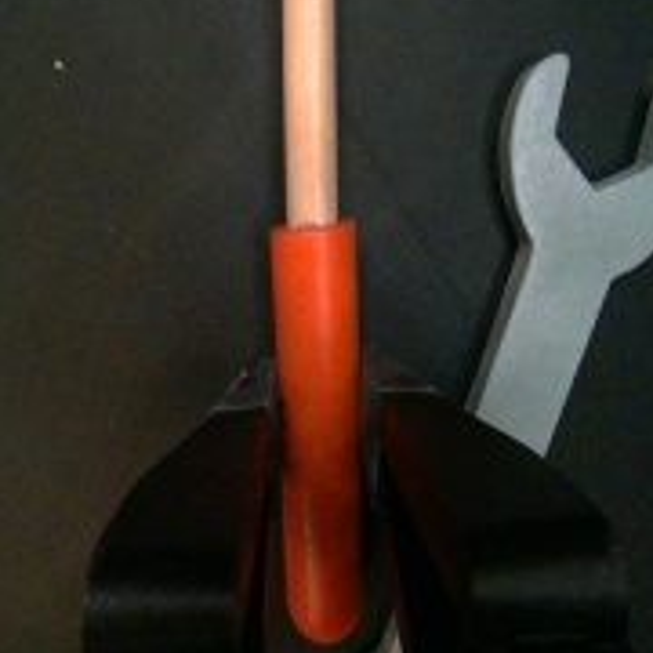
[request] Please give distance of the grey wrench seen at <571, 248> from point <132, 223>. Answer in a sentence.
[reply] From the grey wrench seen at <571, 248> to point <132, 223> it is 9.0 centimetres.
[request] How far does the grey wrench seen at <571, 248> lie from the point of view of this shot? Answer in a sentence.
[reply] The camera depth at the grey wrench seen at <571, 248> is 12.1 centimetres.
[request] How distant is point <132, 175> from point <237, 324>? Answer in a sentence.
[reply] In the real scene, point <237, 324> and point <132, 175> are separated by 3.1 centimetres, point to point.
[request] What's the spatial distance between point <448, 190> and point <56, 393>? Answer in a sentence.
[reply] The vector from point <448, 190> to point <56, 393> has a length of 8.9 centimetres.
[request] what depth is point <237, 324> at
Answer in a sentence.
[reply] Measured from the camera, point <237, 324> is 11.8 centimetres away.
